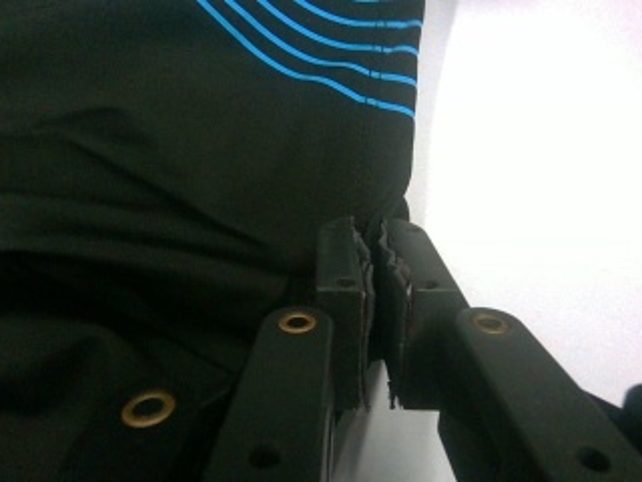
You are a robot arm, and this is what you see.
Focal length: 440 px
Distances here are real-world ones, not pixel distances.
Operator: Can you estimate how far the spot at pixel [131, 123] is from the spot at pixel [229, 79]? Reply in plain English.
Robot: I get 3.5 cm.
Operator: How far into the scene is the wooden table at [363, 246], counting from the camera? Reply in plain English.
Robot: I don't see a wooden table.
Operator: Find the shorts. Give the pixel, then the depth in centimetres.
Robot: [103, 151], 13.8 cm
